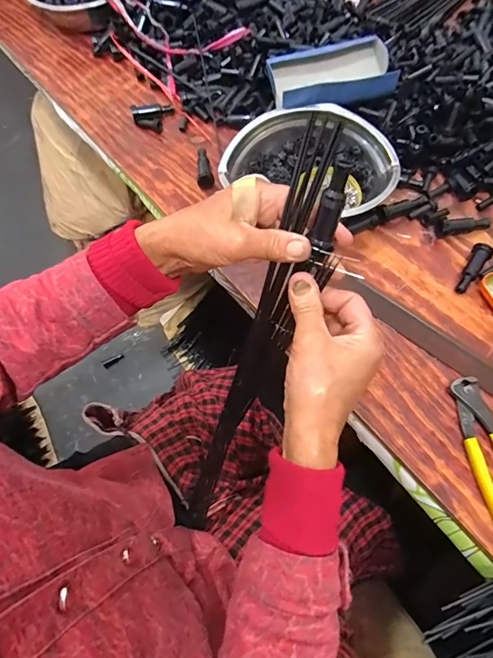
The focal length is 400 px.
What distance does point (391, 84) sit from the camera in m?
0.558

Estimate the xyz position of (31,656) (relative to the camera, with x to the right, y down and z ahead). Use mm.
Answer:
(-96, 146, 176)

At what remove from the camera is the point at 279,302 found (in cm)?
35.0

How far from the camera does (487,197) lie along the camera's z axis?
0.538 metres

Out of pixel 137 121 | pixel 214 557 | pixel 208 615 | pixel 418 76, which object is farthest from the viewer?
pixel 137 121

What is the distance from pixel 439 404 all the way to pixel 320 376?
0.221m

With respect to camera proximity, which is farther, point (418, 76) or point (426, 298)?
point (418, 76)

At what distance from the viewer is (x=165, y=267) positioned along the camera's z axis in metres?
0.332

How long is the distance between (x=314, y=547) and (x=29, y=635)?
0.175 m

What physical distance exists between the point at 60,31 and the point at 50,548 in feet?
2.970

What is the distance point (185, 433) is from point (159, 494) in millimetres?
110

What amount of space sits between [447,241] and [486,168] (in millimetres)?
113

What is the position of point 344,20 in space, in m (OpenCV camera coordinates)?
(0.161, -0.509, 0.652)

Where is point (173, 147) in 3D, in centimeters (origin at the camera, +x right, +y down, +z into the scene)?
(-11.3, -28.3, 61.6)

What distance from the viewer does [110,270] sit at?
321mm

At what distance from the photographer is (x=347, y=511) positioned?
1.835ft

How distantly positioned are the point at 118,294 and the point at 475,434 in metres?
0.384

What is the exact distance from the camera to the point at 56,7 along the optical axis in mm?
692

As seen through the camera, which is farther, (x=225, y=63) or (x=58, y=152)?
(x=58, y=152)

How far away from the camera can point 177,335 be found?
4.335ft

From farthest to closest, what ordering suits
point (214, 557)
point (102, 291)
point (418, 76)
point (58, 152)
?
point (58, 152)
point (418, 76)
point (214, 557)
point (102, 291)

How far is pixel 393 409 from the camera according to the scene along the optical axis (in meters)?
0.426
